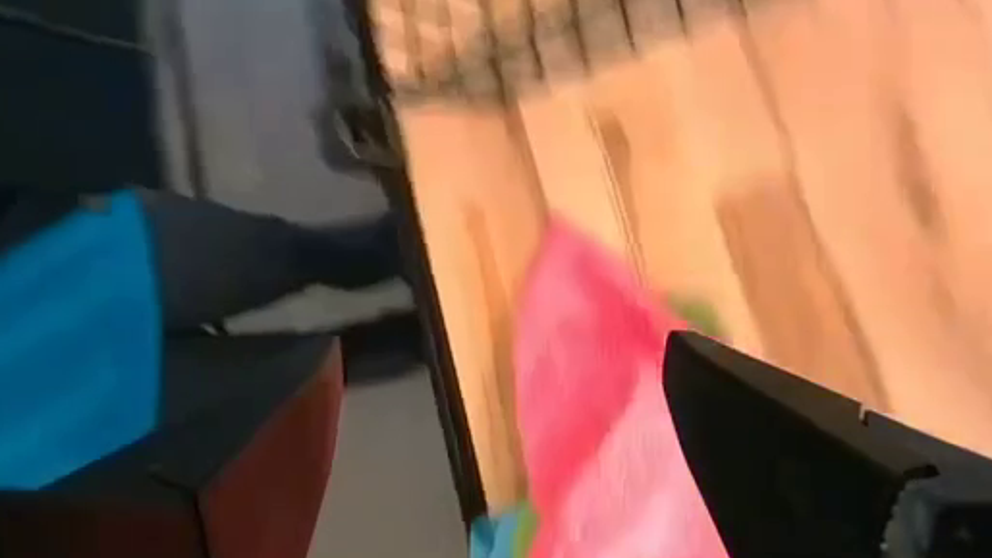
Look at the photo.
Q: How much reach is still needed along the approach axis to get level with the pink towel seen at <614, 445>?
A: Roughly 15.3cm ahead of the tips.
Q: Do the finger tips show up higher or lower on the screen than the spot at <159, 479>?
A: In the picture, the finger tips appear higher than the spot at <159, 479>.
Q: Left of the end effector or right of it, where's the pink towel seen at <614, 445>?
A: Right, that's it.
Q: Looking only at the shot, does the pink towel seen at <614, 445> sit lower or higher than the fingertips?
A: In the shot, the pink towel seen at <614, 445> appears lower than the fingertips.
